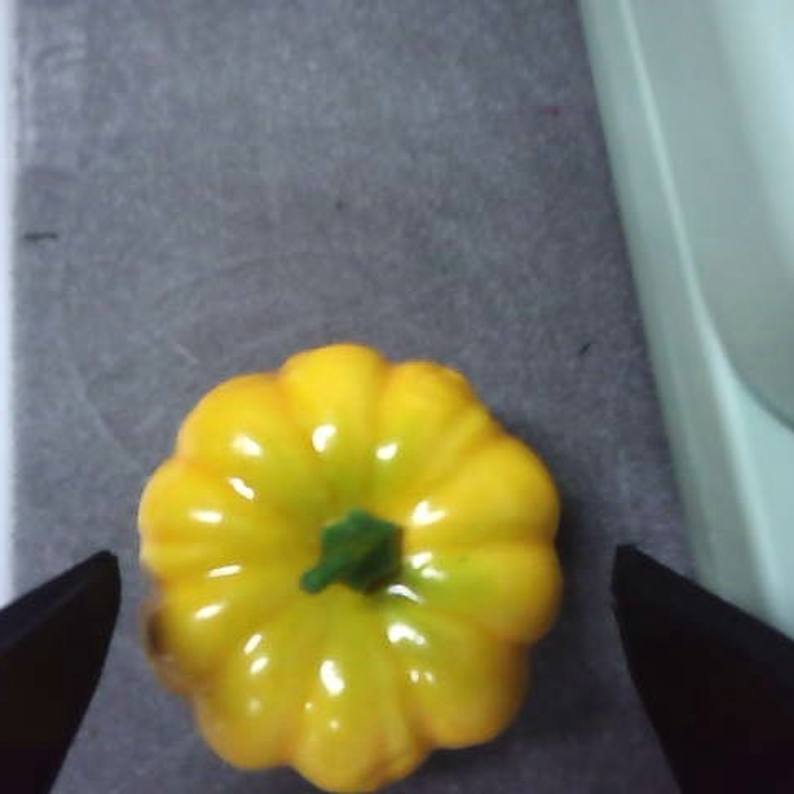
From where the picture was taken, the pumpkin located at (x=353, y=564) is about 0.12 m away.
